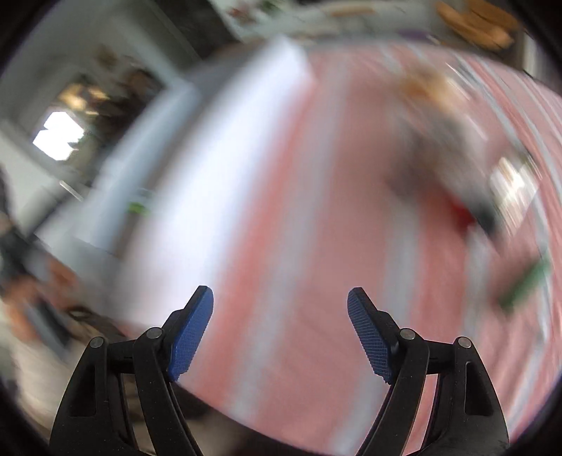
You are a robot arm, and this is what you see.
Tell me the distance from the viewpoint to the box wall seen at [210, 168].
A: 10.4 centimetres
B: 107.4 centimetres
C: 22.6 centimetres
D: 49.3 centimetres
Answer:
C
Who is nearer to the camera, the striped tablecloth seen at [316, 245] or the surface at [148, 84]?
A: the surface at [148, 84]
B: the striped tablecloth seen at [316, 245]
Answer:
B
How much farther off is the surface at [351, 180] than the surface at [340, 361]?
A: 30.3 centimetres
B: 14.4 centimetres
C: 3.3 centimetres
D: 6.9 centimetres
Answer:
D
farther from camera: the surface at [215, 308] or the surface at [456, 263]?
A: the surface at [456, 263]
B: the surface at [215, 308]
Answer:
B
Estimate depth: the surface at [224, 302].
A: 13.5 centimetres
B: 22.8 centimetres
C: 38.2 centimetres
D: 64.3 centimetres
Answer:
B
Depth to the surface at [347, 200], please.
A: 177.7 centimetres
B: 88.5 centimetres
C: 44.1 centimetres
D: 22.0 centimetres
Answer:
D
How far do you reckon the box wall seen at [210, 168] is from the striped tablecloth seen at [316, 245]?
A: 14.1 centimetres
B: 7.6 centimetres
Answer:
A
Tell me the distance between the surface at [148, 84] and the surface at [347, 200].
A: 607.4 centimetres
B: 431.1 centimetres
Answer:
B
